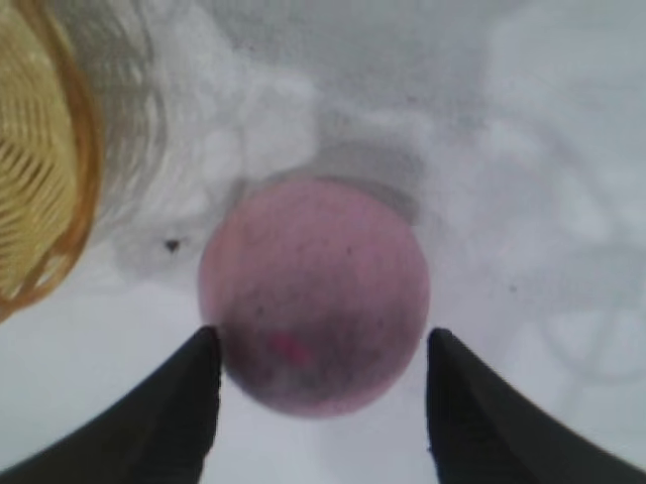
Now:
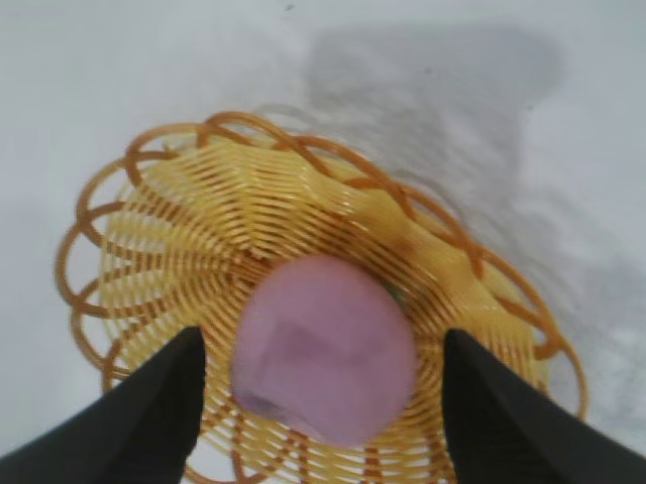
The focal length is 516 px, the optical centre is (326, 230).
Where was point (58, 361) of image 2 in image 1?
out of view
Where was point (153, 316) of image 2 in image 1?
out of view
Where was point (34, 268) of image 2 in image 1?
out of view
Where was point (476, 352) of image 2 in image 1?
on the gripper
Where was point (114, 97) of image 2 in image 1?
out of view
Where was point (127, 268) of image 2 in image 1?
out of view
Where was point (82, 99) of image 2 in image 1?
out of view
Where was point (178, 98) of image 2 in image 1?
out of view
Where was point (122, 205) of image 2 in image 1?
out of view
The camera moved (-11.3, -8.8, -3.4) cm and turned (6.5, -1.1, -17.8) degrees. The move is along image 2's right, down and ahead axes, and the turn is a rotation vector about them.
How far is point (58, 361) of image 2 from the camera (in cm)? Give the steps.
In image 1: out of view, so can't triangulate
Depth: about 23.8 cm
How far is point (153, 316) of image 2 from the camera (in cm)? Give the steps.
In image 1: out of view, so can't triangulate
Depth: about 18.4 cm
